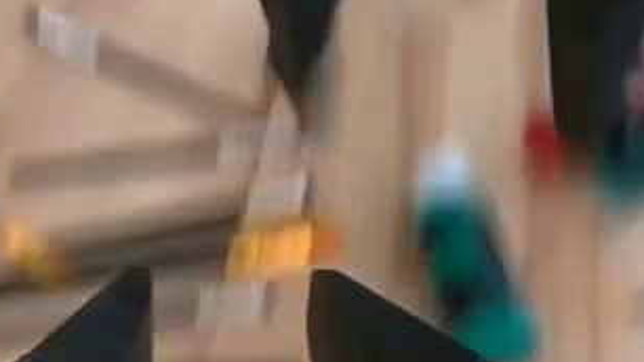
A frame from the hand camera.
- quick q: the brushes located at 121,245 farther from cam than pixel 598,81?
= Yes
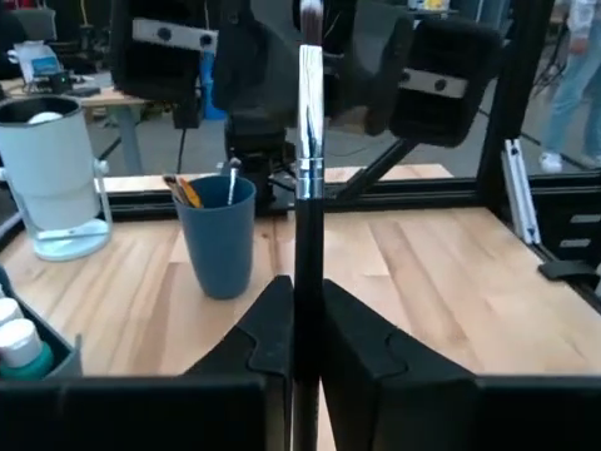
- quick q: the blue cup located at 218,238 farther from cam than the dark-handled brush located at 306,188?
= Yes
